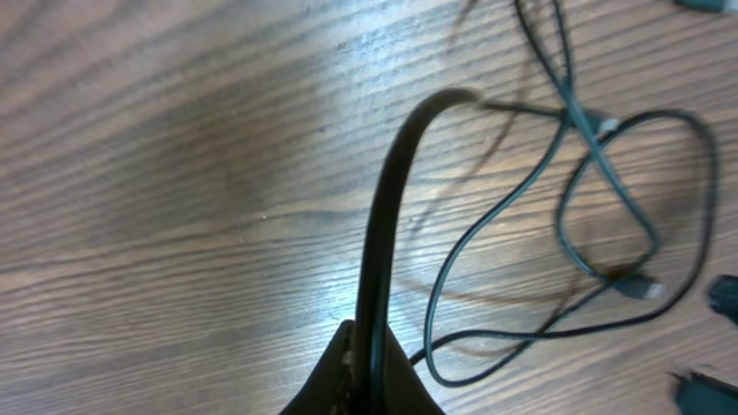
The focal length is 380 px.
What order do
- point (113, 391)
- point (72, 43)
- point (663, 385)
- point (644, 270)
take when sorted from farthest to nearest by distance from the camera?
point (663, 385) → point (644, 270) → point (113, 391) → point (72, 43)

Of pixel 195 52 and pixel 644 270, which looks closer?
pixel 195 52

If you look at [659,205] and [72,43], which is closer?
[72,43]

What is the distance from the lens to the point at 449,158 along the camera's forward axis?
21.7 cm

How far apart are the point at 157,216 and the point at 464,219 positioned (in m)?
0.177

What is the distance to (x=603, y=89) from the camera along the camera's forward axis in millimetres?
217

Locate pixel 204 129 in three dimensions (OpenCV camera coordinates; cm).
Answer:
(-8.6, -4.1, 19.3)

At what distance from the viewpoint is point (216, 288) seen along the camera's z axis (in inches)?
8.81

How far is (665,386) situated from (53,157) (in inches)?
18.12

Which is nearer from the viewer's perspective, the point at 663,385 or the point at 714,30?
the point at 714,30

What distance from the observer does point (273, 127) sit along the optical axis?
7.79 inches

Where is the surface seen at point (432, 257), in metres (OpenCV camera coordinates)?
(0.040, 0.031, 0.238)

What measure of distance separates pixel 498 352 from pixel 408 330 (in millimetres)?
73

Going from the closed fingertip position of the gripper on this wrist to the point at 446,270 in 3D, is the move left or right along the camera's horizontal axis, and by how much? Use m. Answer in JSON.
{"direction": "right", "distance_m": 0.051}

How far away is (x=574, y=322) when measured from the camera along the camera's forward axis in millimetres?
273

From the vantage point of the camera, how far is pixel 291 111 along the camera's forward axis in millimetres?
196

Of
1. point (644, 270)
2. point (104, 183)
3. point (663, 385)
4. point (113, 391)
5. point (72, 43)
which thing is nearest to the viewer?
point (72, 43)

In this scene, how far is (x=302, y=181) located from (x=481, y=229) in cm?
11.5

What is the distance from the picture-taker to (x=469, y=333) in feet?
0.861

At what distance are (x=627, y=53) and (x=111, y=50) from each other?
273mm

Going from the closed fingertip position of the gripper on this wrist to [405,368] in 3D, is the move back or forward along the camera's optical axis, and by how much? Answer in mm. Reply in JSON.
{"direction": "back", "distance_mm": 28}

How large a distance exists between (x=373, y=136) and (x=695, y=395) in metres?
0.175

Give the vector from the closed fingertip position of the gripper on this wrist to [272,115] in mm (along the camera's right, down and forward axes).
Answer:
(-50, -82, 101)

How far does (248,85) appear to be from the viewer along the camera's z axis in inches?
7.46

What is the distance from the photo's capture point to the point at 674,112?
0.749ft

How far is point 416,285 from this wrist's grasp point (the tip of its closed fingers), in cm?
15.2

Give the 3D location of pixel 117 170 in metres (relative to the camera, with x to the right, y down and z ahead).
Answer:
(-0.132, -0.020, 0.194)
